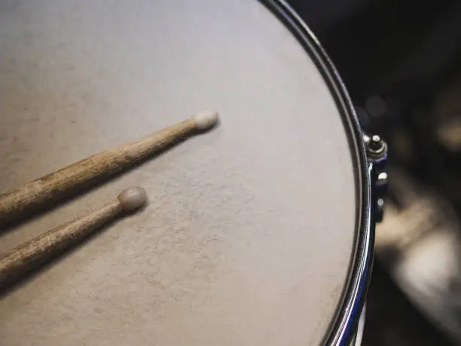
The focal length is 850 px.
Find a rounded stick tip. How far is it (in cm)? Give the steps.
Pixel: (132, 198)
Edges: (120, 203), (145, 193)
Span in the image = √((145 - 120)² + (203 - 193)²) = 27 px
Physical span ≈ 1.2 cm
Distance = focal length · physical span / span in the image = 850 · 1.2 / 27 = 37.8 cm
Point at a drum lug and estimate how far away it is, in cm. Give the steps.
Pixel: (377, 172)
Edges: (374, 135), (380, 220)
Span in the image = √((380 - 374)² + (220 - 135)²) = 85 px
Physical span ≈ 4.1 cm
Distance = focal length · physical span / span in the image = 850 · 4.1 / 85 = 41.0 cm
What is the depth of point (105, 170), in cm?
37.0
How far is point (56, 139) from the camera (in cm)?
38.3
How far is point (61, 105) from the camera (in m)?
0.392
